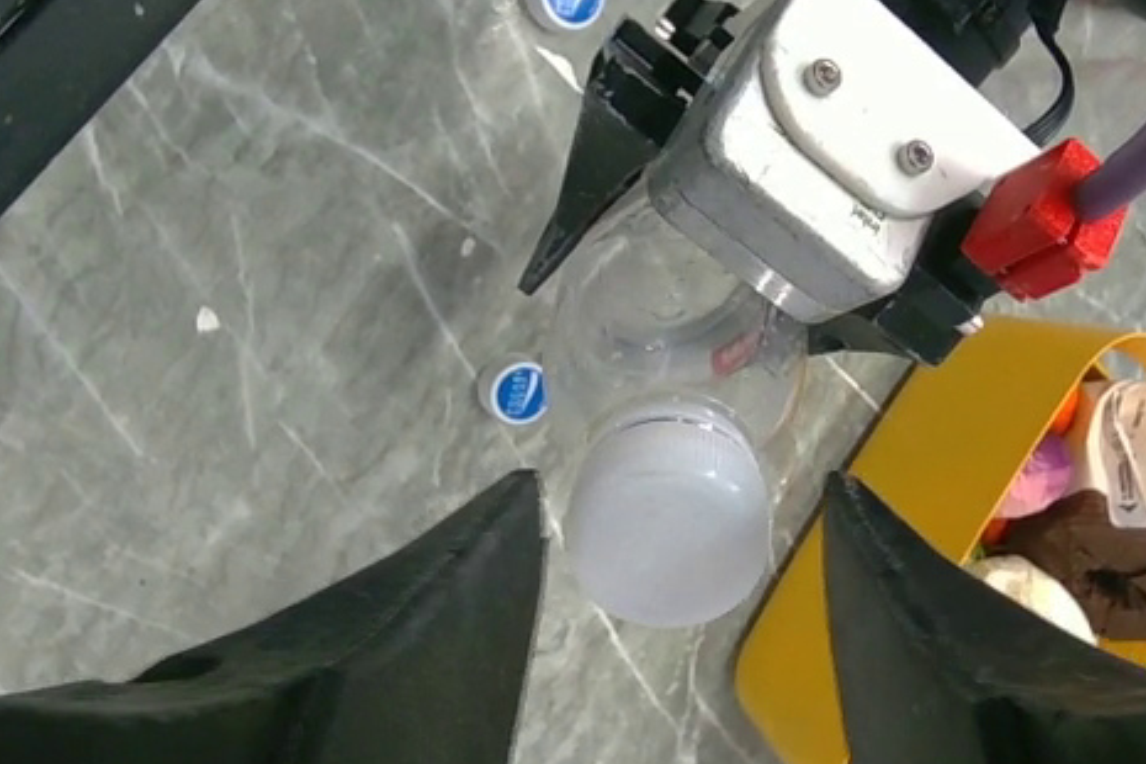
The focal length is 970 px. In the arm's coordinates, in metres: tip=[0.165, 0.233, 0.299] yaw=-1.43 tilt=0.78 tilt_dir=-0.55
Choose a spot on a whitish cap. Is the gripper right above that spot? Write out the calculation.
Whitish cap: at (666, 511)
Spot straight below the gripper: (678, 496)
Offset right in the picture: about -0.001 m
Offset up in the picture: about -0.003 m
Picture right, in the arm's axes = (cos(yaw), sin(yaw)) = (cos(-1.43), sin(-1.43)) = (0.140, -0.990)
Picture up, in the arm's axes = (-sin(yaw), cos(yaw)) = (0.990, 0.140)
Move = offset right * picture right + offset up * picture up = -0.001 * (0.140, -0.990) + (-0.003) * (0.990, 0.140) = (-0.003, 0.001) m
Goal = tip + move = (0.165, 0.233) + (-0.003, 0.001) = (0.162, 0.234) m
Length of the move = sqrt((-0.003)^2 + 0.001^2) = 0.003 m
Lined up (within 0.02 m)? 0.003 < 0.02, so yes
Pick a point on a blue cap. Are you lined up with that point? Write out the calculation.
Blue cap: at (518, 390)
Spot straight below the gripper: (678, 496)
Offset right in the picture: about 0.077 m, ignoring height (the point only appears left of the landing spot because of the viewpoint)
Offset up in the picture: about -0.072 m, ignoring height (the point only appears above the landing spot because of the viewpoint)
Picture right, in the arm's axes = (cos(yaw), sin(yaw)) = (cos(-1.43), sin(-1.43)) = (0.140, -0.990)
Picture up, in the arm's axes = (-sin(yaw), cos(yaw)) = (0.990, 0.140)
Move = offset right * picture right + offset up * picture up = 0.077 * (0.140, -0.990) + (-0.072) * (0.990, 0.140) = (-0.060, -0.086) m
Goal = tip + move = (0.165, 0.233) + (-0.060, -0.086) = (0.105, 0.147) m
Length of the move = sqrt((-0.060)^2 + (-0.086)^2) = 0.105 m
Lined up (within 0.02 m)? 0.105 >= 0.02, so no
